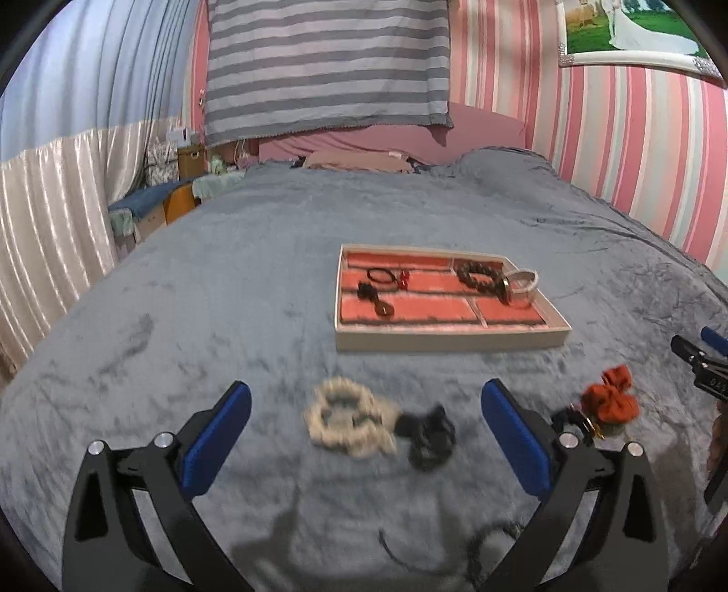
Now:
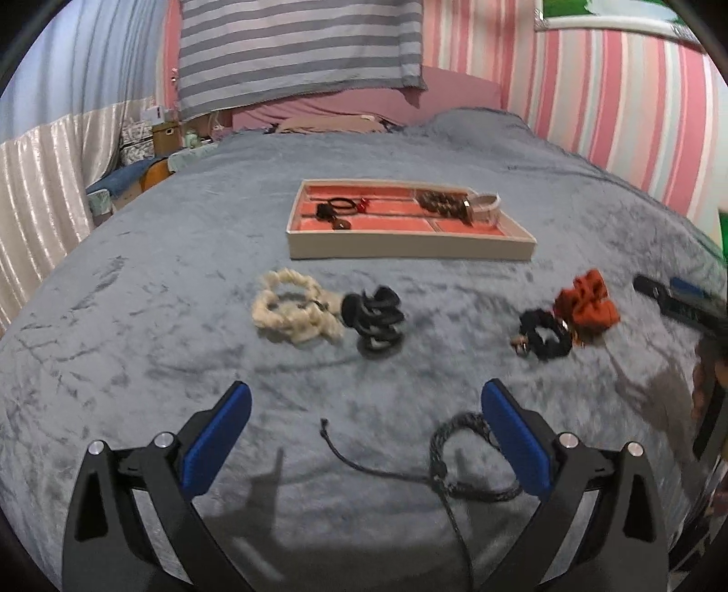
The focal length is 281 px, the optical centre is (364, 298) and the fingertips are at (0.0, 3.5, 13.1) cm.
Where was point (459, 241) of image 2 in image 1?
[500, 336]
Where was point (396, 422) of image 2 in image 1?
[443, 530]
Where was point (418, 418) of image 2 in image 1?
[460, 524]
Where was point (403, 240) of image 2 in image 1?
[451, 339]
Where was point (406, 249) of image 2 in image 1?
[451, 345]
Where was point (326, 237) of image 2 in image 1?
[375, 336]
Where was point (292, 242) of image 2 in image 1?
[340, 337]
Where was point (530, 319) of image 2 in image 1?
[560, 418]
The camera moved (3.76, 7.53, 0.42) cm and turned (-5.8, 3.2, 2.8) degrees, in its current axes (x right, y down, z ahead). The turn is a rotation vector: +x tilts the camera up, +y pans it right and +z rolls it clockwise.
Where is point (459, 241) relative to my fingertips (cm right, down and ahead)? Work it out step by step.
Same point in image 1: (500, 336)
Lens distortion: too large to triangulate
Estimated depth ≈ 32.1 cm
Right of the camera ≈ 11.4 cm
Down from the camera ≈ -6.9 cm
From the fingertips = (right, down, depth) − fingertips = (11.4, -6.9, 32.1) − (0.0, 3.5, 13.1) = (11.4, -10.4, 19.0) cm
Between the fingers? no
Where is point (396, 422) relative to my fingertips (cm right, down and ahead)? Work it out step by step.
Same point in image 1: (443, 530)
Lens distortion: too large to triangulate
Estimated depth ≈ 17.0 cm
Right of the camera ≈ 2.1 cm
Down from the camera ≈ 8.1 cm
From the fingertips = (right, down, depth) − fingertips = (2.1, 8.1, 17.0) − (0.0, 3.5, 13.1) = (2.1, 4.6, 3.9) cm
Between the fingers? no
